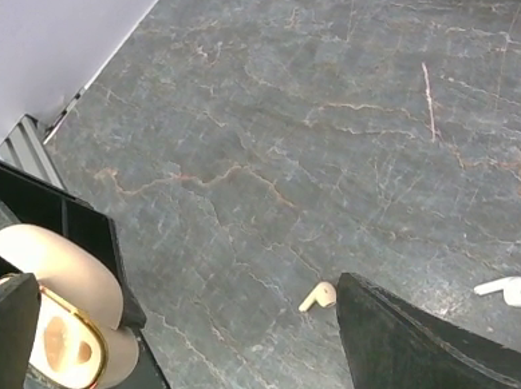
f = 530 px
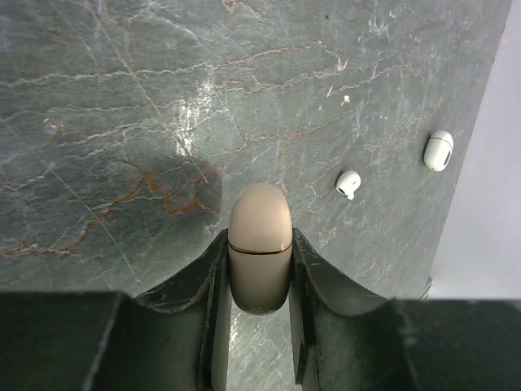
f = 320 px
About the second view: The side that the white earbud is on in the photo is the right.
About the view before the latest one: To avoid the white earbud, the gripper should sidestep left.
